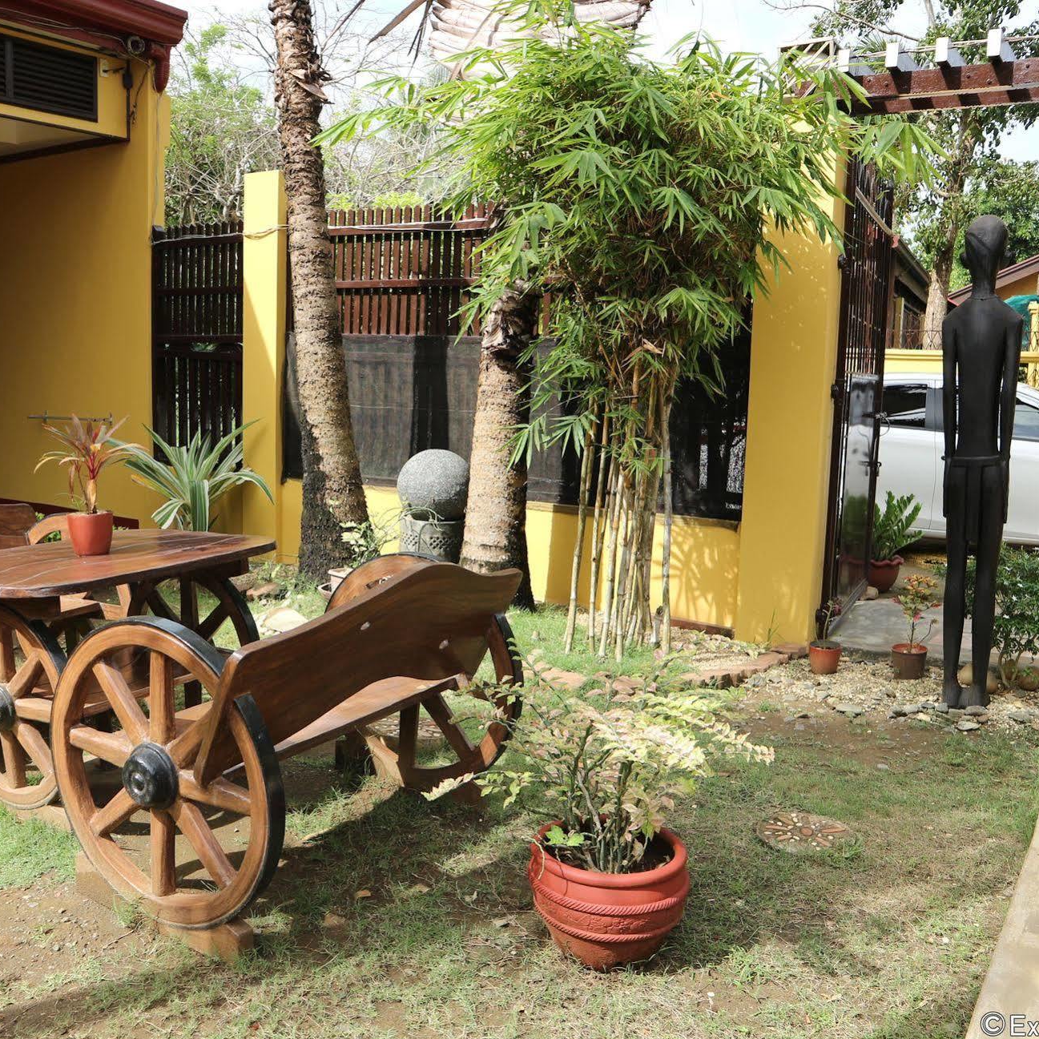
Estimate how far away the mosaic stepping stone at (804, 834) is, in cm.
389.5
